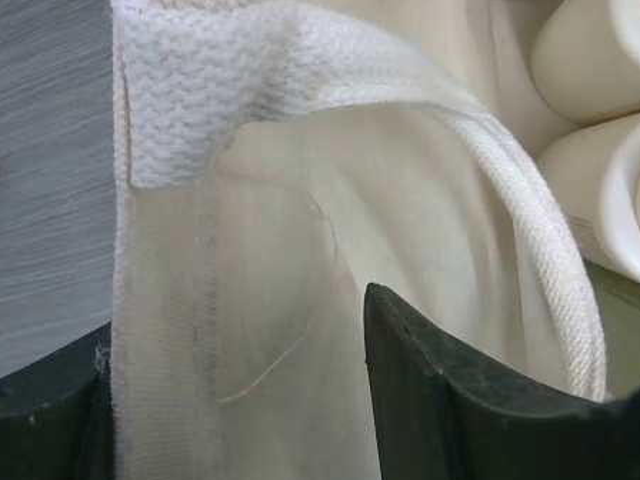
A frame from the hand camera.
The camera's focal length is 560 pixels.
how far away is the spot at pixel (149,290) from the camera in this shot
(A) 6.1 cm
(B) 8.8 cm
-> B
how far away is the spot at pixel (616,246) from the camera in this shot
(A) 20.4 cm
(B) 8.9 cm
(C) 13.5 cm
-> A
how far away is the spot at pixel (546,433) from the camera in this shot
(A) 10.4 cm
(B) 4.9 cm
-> B
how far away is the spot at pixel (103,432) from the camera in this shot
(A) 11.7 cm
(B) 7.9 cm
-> B
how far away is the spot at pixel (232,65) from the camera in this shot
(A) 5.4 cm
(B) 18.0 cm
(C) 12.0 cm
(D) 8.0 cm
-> D
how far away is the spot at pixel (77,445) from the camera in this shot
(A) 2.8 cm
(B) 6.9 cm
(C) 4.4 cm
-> B
